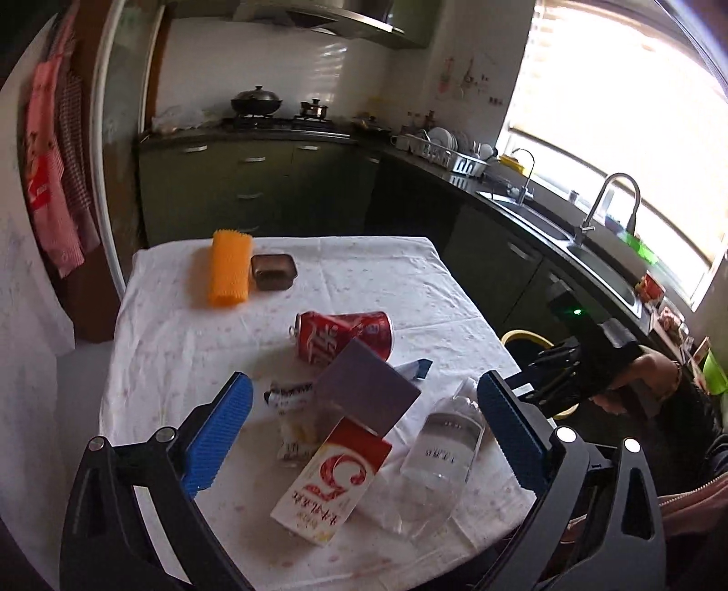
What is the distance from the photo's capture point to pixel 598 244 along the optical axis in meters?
0.94

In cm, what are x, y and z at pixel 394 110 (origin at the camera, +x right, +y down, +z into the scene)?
(24.2, -137.9, 168.9)

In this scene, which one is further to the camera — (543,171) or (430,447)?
(543,171)

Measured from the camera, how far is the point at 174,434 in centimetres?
6.5

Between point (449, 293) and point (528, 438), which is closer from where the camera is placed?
point (528, 438)

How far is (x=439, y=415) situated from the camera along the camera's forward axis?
24.5 cm

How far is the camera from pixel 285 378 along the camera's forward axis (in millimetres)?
301

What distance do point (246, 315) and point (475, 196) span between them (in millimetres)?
934

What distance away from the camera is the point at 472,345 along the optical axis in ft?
1.37

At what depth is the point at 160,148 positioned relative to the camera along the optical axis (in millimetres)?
953

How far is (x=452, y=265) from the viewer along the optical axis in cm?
111.2

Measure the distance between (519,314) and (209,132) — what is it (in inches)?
65.05

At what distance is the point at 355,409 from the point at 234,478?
5.33 inches

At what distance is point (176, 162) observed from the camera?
41.24 inches

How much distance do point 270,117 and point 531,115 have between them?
5.010ft

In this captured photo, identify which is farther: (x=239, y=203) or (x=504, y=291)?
(x=239, y=203)

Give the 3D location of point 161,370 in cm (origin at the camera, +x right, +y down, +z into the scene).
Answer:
(-23.2, 8.2, 25.6)

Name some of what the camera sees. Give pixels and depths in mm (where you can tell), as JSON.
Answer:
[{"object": "red can", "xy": [344, 336]}, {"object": "red-and-white carton", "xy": [331, 477], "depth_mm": 189}, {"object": "purple box", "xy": [366, 387], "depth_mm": 222}]
